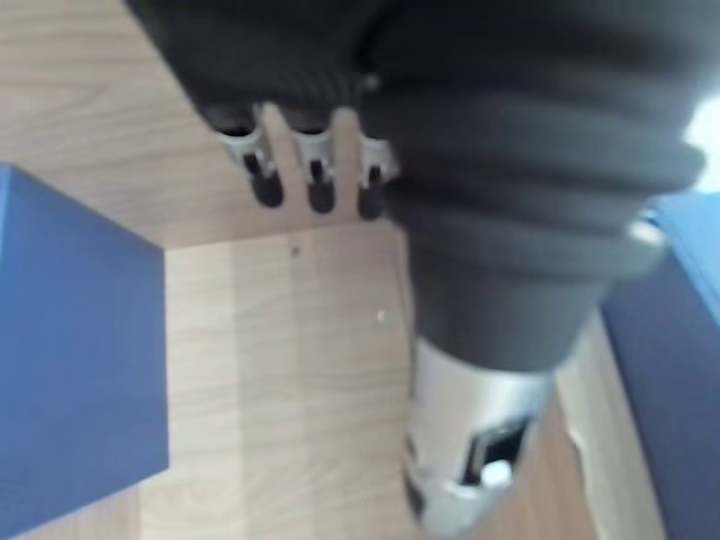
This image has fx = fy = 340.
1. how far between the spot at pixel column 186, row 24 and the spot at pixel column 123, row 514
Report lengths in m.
0.500 metres
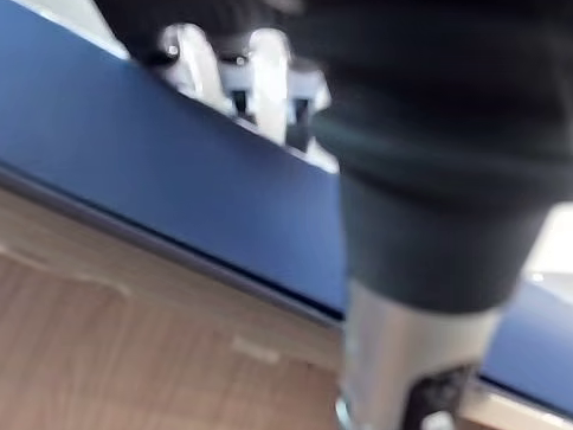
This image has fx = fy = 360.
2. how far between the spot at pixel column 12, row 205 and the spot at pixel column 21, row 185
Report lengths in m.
0.007 metres
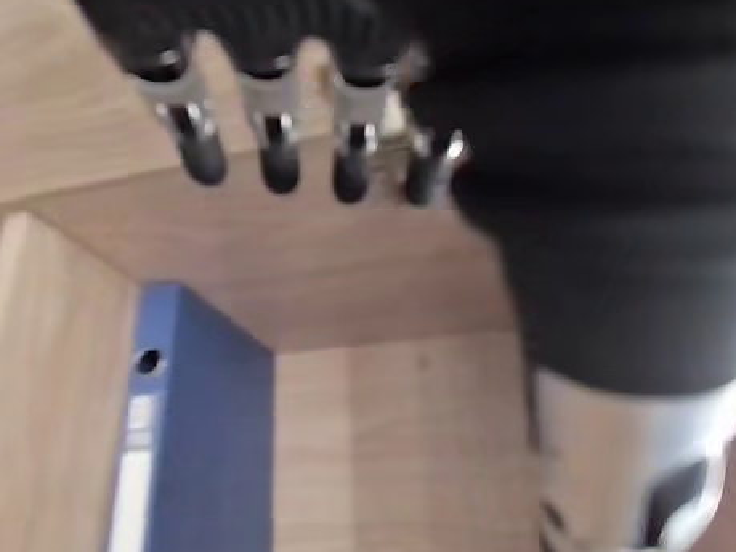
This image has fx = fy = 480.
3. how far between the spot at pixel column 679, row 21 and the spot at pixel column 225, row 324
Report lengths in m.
0.431 metres
